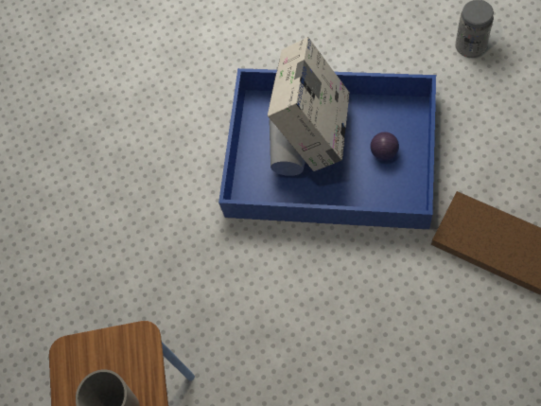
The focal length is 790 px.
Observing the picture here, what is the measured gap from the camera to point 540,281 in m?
1.43

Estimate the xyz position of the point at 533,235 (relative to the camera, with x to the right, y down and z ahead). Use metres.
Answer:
(0.487, 0.059, 1.463)

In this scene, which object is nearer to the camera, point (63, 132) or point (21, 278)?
point (21, 278)

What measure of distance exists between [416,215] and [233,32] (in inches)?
23.83

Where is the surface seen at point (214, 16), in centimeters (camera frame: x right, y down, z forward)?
(-12.6, -41.7, 177.4)

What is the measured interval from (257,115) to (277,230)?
260mm

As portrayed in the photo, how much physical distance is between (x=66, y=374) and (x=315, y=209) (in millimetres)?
556

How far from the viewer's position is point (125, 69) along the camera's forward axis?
174.2 cm

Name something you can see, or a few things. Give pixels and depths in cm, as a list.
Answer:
- ball (384, 146): 153.8 cm
- jar (474, 28): 156.8 cm
- box (498, 242): 146.5 cm

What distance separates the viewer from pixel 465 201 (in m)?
1.50

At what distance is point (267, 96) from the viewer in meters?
1.67

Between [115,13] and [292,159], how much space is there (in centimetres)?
59.6

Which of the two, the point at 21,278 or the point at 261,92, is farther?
the point at 261,92

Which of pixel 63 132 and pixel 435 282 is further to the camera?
pixel 63 132

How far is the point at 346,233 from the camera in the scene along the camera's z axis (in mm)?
1535

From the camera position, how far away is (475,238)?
1.47 m

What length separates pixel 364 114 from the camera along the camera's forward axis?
1630mm

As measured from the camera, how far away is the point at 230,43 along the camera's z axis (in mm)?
1741
